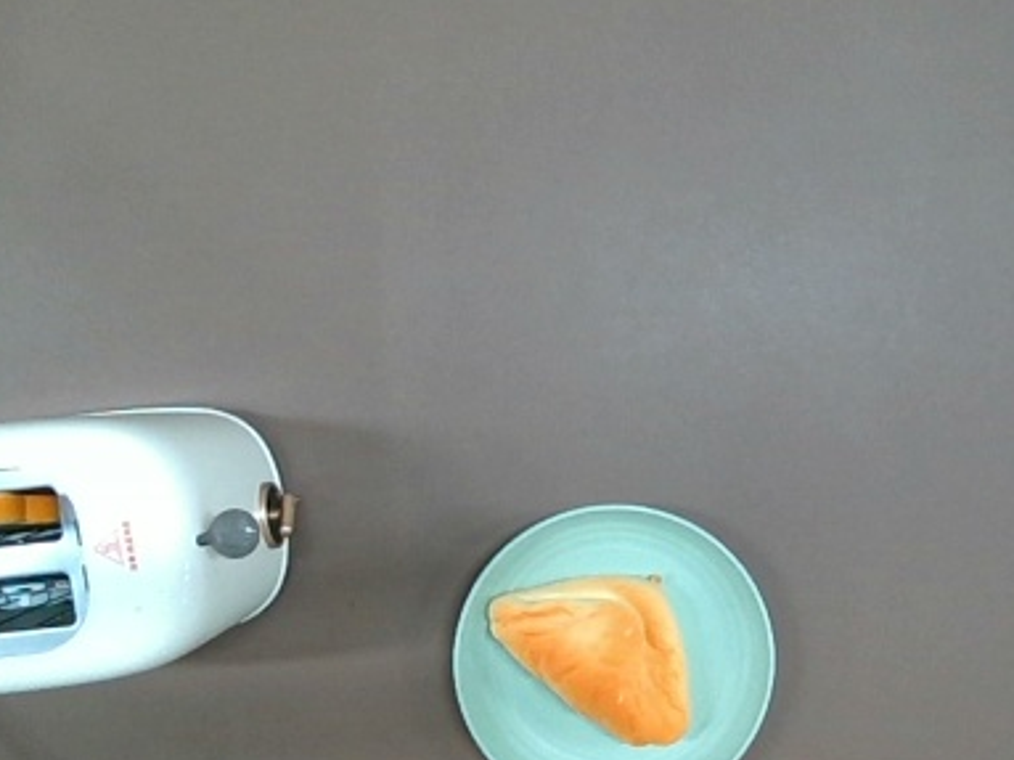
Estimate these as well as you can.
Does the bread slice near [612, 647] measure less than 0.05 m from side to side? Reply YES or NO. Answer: NO
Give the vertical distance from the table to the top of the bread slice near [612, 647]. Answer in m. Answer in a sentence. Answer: Its top is 0.043 m up.
